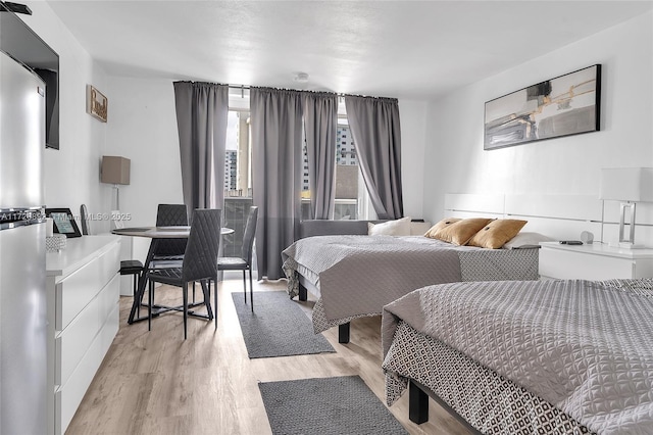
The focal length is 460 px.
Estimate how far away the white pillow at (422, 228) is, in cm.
600.0
